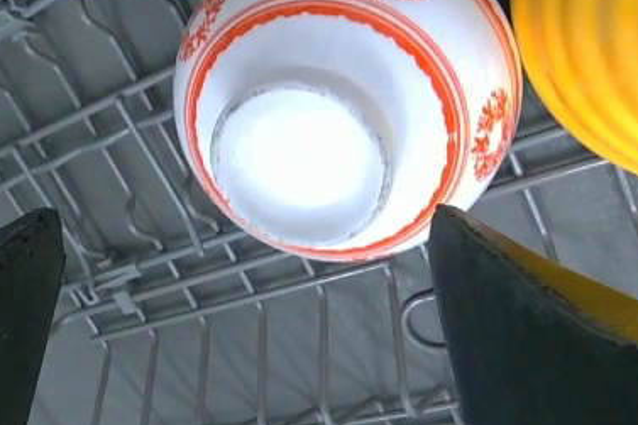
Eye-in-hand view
What forward distance along the tool axis separates the fingertips from the red-white bowl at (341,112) in centimeters?
about 3cm
left shift needed to align gripper with the red-white bowl?
nope
